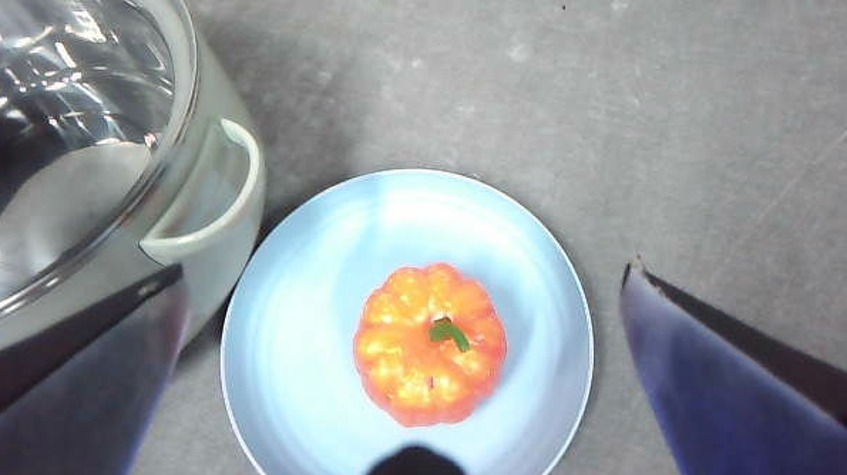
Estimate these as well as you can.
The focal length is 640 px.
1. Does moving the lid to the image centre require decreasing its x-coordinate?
No.
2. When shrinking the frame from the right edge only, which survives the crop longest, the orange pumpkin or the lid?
The lid.
